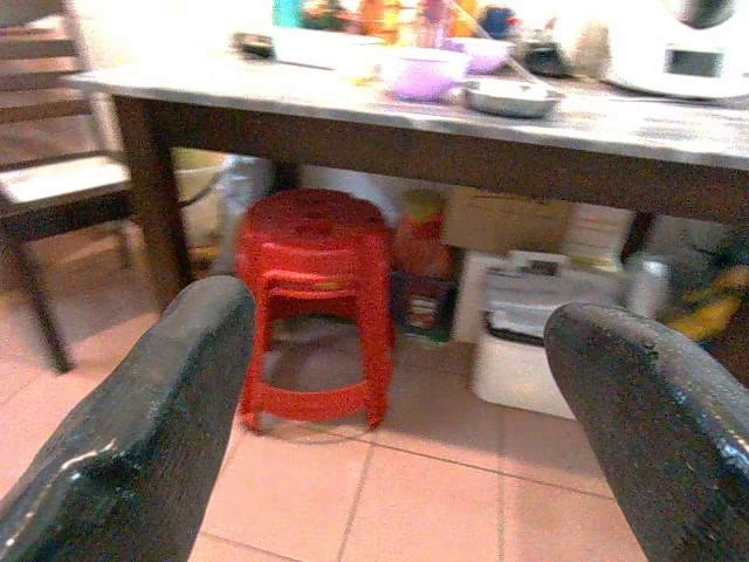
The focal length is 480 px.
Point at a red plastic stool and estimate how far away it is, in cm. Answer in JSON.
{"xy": [313, 246], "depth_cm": 86.1}
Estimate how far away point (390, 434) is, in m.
1.071
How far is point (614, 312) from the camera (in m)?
0.092
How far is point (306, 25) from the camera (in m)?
1.085
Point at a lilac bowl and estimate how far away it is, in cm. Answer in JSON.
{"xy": [412, 75], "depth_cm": 67.6}
